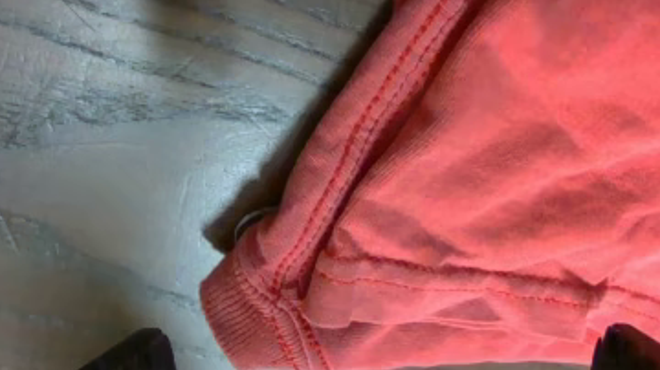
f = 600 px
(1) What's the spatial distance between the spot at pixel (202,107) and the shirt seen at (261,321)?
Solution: 54mm
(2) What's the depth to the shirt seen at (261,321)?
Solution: 151mm
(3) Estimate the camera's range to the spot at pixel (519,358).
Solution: 196mm
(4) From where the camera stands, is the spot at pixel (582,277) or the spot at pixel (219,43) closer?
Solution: the spot at pixel (219,43)
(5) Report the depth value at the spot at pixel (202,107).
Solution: 141mm
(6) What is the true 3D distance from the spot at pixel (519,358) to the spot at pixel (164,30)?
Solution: 149mm
